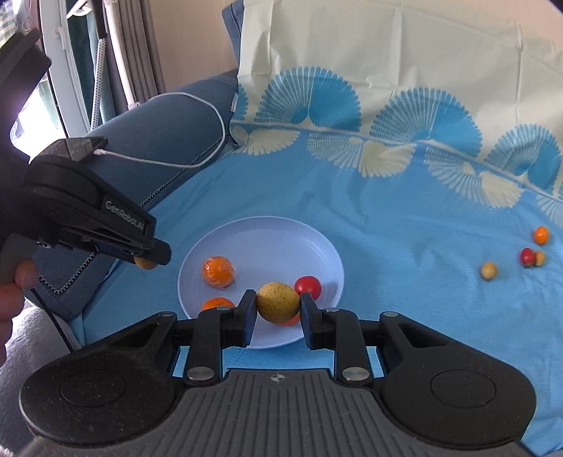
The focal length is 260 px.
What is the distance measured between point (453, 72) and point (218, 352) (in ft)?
2.171

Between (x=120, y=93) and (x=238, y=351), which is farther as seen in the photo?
(x=120, y=93)

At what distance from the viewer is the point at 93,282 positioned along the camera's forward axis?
30.6cm

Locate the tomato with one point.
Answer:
(307, 285)

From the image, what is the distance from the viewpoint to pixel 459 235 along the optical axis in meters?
0.352

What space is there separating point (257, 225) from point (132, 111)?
0.360 m

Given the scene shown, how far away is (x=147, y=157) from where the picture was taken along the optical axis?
0.390 metres

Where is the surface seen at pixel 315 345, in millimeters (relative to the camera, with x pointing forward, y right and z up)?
(92, 14, -41)

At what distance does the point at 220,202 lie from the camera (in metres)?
0.442

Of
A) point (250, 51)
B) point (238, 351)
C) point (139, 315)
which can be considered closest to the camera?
point (238, 351)

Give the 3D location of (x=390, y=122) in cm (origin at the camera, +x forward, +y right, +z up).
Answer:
(52.7, 25.4, 25.9)

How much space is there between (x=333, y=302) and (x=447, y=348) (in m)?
0.215

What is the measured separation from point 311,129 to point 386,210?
1.034 feet

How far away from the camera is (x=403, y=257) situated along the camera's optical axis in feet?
1.089

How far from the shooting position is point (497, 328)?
22.7 cm

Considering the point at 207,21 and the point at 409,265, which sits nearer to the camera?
the point at 409,265

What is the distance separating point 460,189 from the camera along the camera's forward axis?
435 millimetres

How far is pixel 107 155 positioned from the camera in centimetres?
32.2
